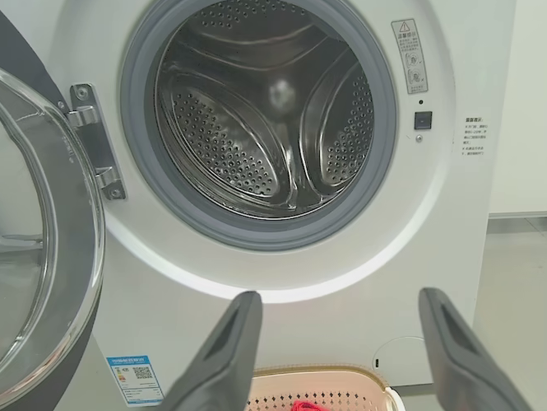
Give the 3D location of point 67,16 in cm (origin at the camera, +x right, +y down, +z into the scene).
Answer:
(-19.8, -18.3, 43.0)

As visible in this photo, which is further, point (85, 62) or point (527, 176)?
point (527, 176)

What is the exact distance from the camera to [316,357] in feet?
1.908

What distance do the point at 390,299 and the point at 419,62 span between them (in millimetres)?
301

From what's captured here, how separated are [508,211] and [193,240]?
3.152 ft

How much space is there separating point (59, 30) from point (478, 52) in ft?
1.376

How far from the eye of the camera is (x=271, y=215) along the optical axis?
1.663ft

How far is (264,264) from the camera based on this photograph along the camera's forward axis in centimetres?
53.3

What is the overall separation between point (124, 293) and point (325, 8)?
413 mm

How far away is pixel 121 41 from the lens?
0.445m

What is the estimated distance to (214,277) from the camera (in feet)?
1.783

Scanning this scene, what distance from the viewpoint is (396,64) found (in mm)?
421

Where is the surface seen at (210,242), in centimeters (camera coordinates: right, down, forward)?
(-7.7, 4.8, 52.8)

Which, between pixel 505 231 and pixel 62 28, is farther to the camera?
pixel 505 231

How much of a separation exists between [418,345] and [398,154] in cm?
29.4

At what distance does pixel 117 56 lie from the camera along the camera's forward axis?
452mm

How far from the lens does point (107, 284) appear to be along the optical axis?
21.21 inches

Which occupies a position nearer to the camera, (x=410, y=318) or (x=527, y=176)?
(x=410, y=318)

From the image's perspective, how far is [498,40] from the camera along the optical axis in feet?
1.283

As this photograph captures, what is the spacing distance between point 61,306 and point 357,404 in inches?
14.41

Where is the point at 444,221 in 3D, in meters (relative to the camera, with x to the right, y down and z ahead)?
(0.211, 0.019, 0.478)
